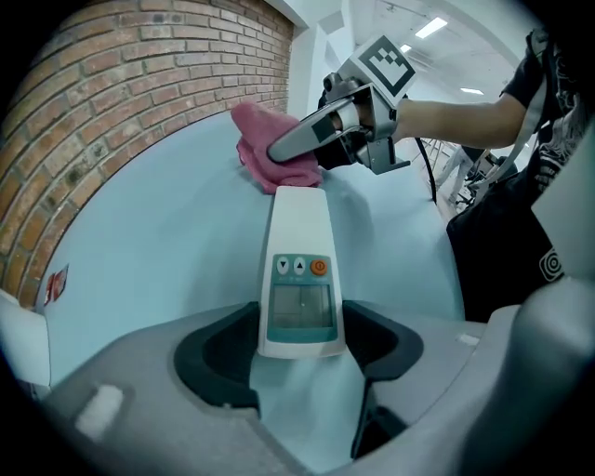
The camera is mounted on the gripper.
The distance from the camera to the surface at 359,282 is 0.113 m.
When the surface at 225,115 and the surface at 231,289 are compared by camera distance, the farther is the surface at 225,115.
The surface at 322,231 appears at a camera distance of 0.110 m.
